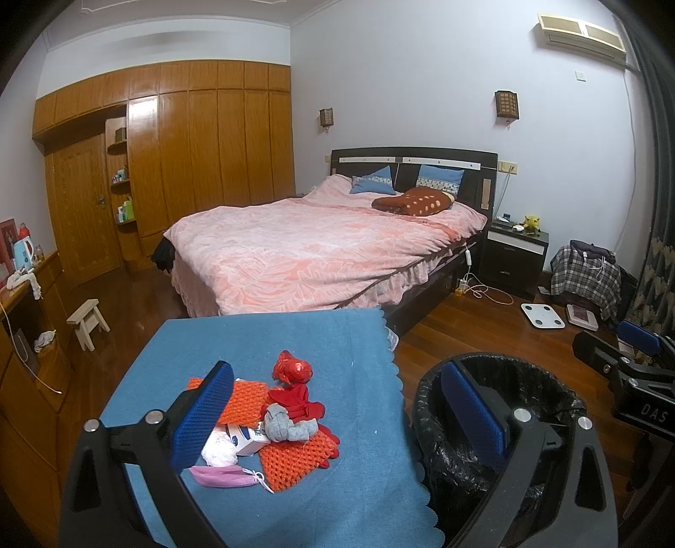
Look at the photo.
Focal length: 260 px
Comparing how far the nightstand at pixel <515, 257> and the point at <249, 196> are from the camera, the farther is the point at <249, 196>.
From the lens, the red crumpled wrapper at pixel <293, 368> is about 0.41 m away.
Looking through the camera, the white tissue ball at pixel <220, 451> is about 0.27 m away.
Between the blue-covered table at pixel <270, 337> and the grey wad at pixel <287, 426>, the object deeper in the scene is the blue-covered table.
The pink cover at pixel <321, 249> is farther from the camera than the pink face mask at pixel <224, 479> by 0.76 m.
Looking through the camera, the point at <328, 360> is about 0.49 m away.
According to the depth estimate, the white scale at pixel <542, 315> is 1.32 m from the camera.
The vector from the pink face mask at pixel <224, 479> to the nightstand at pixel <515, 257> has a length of 1.95 m.
